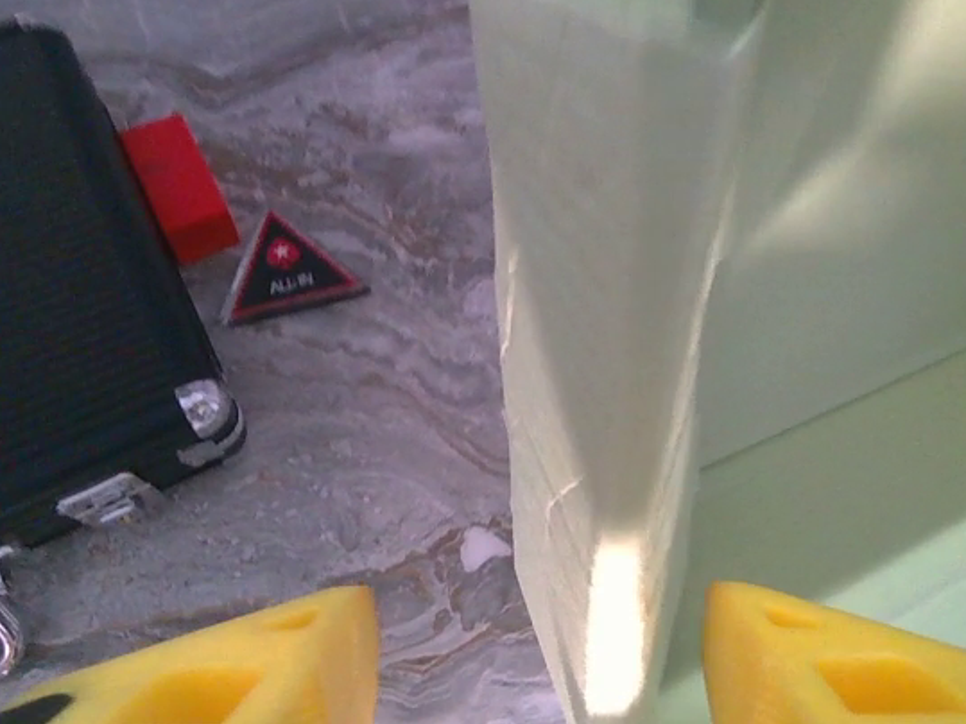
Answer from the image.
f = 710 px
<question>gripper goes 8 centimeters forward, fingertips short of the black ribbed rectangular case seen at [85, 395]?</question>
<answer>yes</answer>
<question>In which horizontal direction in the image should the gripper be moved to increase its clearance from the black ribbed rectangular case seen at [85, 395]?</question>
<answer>right</answer>
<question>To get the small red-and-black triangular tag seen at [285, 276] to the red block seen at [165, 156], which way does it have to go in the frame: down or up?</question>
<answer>up</answer>
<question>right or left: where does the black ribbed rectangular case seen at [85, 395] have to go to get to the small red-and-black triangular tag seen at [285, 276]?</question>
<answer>right</answer>
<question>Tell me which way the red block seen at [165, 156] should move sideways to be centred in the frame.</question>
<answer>right</answer>
